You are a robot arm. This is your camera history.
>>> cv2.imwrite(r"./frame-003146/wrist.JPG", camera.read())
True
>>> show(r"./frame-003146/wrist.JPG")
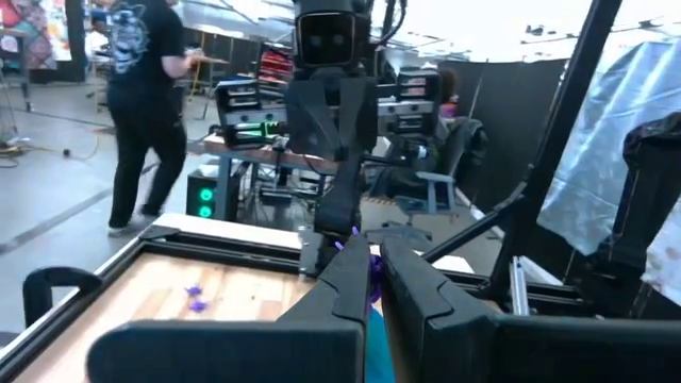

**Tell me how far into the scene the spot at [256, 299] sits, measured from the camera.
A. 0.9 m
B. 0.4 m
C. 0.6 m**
C. 0.6 m

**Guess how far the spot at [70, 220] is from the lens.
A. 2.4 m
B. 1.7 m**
A. 2.4 m

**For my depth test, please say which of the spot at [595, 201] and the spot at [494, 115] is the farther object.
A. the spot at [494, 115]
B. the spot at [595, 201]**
A. the spot at [494, 115]

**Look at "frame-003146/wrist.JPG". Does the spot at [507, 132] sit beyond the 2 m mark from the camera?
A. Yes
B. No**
A. Yes

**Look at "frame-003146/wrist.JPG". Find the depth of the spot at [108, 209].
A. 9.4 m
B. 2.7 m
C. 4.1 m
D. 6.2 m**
B. 2.7 m

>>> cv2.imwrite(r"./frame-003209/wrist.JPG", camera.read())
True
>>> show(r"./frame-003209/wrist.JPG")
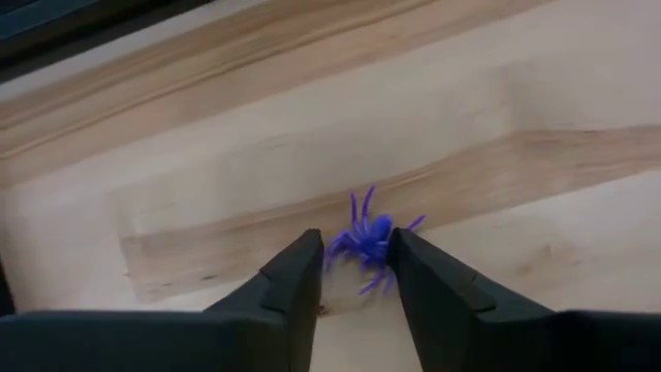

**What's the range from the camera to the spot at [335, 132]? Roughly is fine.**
0.1 m

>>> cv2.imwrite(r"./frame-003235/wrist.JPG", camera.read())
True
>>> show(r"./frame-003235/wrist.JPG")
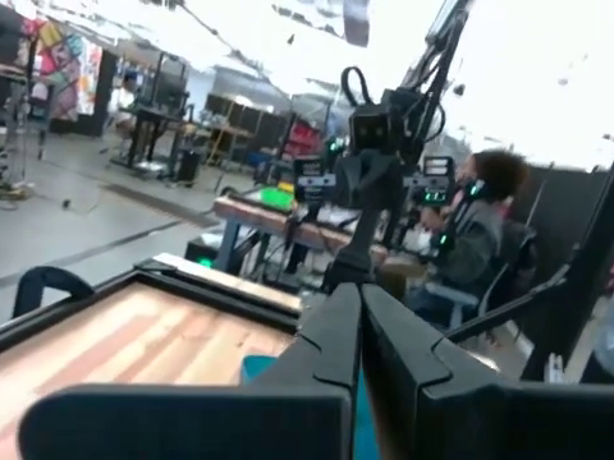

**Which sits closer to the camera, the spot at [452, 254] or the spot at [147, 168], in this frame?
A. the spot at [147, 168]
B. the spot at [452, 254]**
B. the spot at [452, 254]

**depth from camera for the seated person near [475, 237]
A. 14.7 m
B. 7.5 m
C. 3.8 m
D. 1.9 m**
D. 1.9 m

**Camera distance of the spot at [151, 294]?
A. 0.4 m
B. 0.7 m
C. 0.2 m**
B. 0.7 m

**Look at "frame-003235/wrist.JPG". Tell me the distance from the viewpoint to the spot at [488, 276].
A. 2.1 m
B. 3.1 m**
A. 2.1 m

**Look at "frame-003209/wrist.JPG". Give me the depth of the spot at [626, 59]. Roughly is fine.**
0.1 m

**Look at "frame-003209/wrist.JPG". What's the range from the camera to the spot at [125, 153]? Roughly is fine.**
0.1 m

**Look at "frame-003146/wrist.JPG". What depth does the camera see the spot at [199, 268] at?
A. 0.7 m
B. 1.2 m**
A. 0.7 m

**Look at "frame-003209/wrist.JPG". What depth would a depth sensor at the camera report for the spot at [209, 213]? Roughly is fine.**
0.1 m

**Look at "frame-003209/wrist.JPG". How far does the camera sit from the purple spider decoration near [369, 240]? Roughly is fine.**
0.1 m

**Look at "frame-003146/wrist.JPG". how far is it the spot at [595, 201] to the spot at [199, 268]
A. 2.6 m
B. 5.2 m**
A. 2.6 m

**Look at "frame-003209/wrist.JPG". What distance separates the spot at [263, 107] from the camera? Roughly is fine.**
0.1 m

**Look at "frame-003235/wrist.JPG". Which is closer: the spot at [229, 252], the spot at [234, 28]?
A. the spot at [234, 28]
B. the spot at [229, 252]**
B. the spot at [229, 252]

